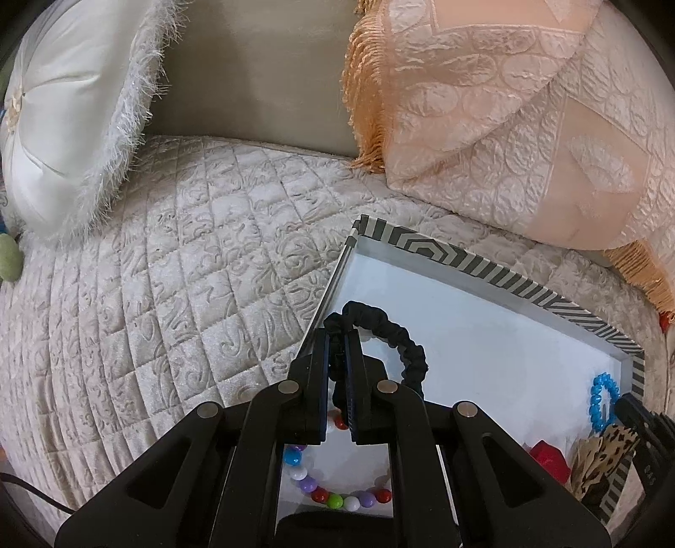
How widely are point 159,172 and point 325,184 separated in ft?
0.606

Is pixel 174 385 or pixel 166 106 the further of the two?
pixel 166 106

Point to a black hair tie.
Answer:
(397, 337)

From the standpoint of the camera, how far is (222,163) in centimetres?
23.1

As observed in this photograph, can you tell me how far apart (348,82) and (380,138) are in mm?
77

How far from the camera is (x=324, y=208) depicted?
0.197m

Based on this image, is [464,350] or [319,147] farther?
[319,147]

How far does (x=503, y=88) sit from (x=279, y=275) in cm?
19.8

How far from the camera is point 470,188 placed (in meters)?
0.185

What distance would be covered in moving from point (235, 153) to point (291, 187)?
95 millimetres

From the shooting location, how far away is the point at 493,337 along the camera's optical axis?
0.491 ft

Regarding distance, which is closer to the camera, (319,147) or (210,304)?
(210,304)

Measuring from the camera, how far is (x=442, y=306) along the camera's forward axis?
0.518ft

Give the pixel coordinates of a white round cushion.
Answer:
[63,114]

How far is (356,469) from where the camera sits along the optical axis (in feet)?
0.373

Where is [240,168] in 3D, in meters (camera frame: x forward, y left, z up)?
(0.229, 0.092, 0.106)

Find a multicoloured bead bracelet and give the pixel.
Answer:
[338,500]

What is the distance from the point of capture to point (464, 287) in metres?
0.159

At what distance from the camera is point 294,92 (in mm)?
203

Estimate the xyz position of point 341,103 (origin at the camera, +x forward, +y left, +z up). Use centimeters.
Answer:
(19.8, -0.7, 15.6)
